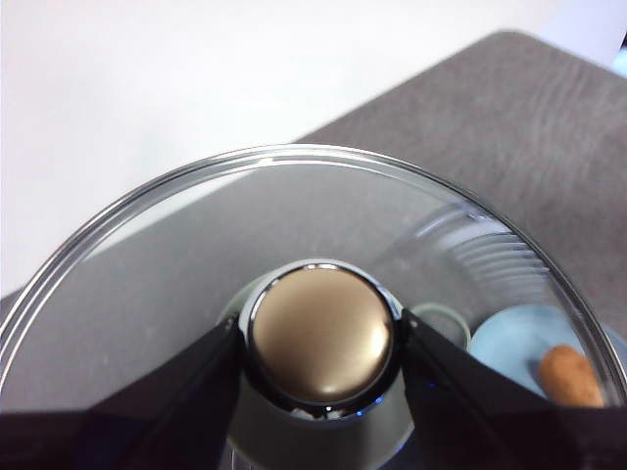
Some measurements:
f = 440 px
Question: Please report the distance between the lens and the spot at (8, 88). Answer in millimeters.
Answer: 525 millimeters or so.

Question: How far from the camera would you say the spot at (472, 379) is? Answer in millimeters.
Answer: Looks like 89 millimeters.

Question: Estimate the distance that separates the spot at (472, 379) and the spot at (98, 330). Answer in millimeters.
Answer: I'd say 663 millimeters.

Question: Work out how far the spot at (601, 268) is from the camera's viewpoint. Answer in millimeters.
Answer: About 619 millimeters from the camera.

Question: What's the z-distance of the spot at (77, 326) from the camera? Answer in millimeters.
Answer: Looks like 650 millimeters.

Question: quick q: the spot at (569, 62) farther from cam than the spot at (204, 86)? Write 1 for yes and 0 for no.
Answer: 1

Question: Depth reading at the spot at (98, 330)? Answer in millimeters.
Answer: The depth is 642 millimeters.

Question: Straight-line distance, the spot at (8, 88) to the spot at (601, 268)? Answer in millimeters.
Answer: About 794 millimeters.

